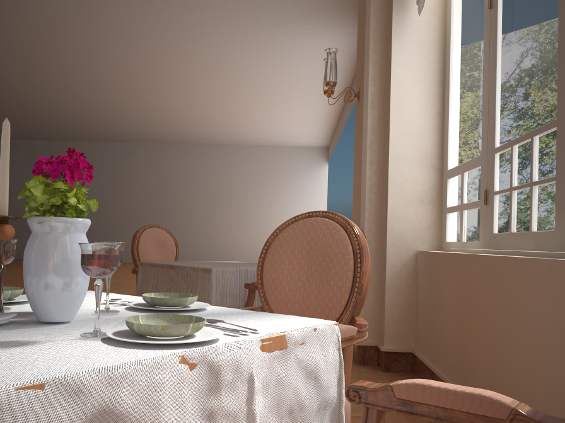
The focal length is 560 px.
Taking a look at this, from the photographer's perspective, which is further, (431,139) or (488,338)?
(431,139)

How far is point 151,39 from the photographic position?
29.4 feet

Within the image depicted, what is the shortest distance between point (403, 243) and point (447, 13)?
1.54 m

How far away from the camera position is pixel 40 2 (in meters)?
7.63

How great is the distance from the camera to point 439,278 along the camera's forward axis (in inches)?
122

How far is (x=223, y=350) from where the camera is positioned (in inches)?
31.1

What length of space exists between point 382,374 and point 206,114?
11.5 m

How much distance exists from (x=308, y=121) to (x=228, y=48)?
5629mm

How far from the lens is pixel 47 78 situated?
11.3m

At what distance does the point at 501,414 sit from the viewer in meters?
0.76

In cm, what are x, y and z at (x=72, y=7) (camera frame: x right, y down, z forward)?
(-291, -284, 776)

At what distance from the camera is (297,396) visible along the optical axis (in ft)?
3.09

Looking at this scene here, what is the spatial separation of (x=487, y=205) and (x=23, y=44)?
348 inches

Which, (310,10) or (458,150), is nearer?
(458,150)

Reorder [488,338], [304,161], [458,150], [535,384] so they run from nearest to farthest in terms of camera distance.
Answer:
[535,384] → [488,338] → [458,150] → [304,161]

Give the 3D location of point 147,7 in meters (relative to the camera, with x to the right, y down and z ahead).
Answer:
(-1.86, -2.81, 7.73)

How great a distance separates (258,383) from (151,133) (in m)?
16.6

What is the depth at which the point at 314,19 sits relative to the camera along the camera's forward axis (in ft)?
26.2

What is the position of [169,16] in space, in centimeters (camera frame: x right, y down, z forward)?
(-161, -278, 799)

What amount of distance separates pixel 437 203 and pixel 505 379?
174 cm

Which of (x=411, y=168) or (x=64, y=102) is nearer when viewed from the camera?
(x=411, y=168)

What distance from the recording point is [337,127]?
14.7 meters

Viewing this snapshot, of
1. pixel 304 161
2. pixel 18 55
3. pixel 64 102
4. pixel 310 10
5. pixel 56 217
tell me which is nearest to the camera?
pixel 56 217
